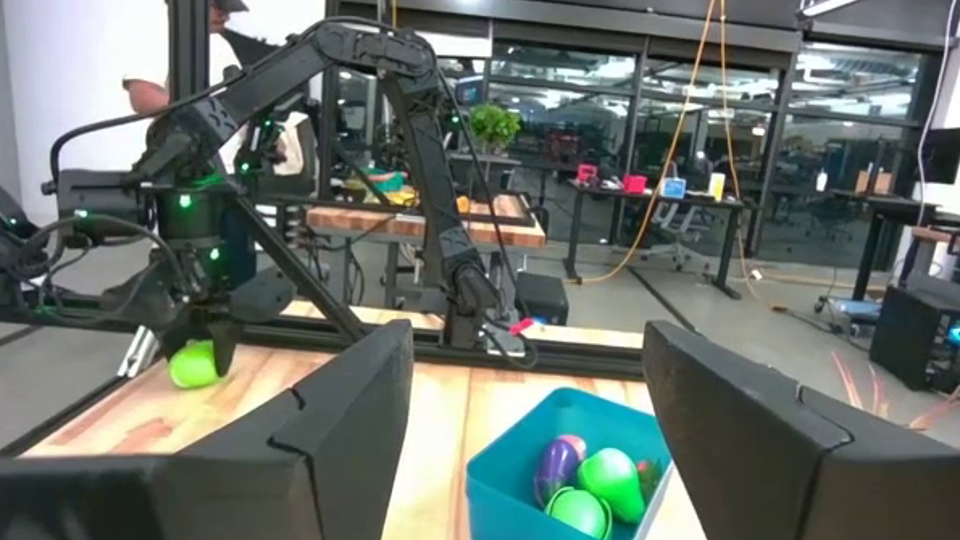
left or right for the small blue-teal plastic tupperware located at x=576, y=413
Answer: right
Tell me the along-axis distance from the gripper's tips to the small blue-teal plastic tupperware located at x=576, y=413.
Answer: 13 inches
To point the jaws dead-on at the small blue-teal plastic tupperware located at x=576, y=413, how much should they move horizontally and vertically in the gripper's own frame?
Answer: right: 3 inches; down: 11 inches
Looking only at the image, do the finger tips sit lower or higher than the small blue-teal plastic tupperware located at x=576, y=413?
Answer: higher
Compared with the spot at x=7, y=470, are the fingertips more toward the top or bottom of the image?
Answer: top
